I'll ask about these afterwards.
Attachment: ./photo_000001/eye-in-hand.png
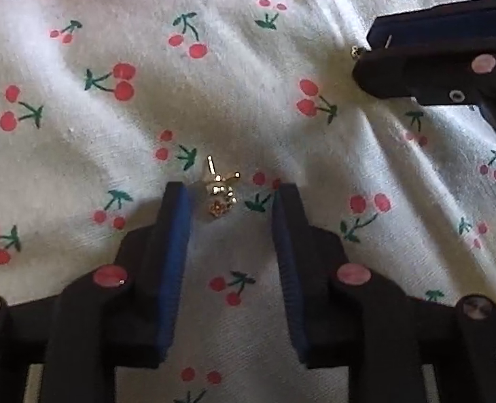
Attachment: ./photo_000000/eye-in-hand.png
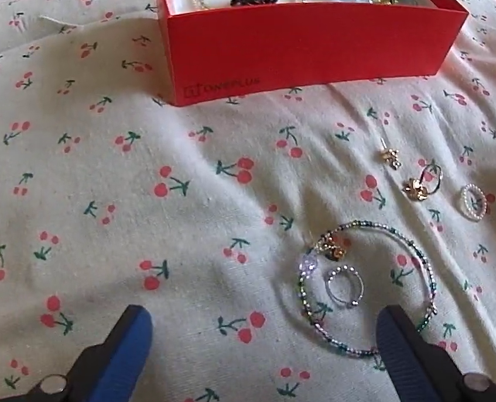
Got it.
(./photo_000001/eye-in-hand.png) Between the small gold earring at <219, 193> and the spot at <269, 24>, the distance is 6 centimetres.
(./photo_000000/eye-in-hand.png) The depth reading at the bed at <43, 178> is 16 centimetres.
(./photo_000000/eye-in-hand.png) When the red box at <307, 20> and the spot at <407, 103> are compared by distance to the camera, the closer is the red box at <307, 20>.
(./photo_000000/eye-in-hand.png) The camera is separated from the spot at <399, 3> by 19 centimetres.
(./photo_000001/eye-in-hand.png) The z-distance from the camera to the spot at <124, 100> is 12 centimetres.
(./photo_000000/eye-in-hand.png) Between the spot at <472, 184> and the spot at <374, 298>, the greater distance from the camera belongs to the spot at <472, 184>.
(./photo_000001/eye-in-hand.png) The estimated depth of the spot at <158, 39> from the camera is 13 centimetres.
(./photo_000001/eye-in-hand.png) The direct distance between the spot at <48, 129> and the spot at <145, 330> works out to 7 centimetres.
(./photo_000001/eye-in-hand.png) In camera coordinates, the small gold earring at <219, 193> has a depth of 12 centimetres.
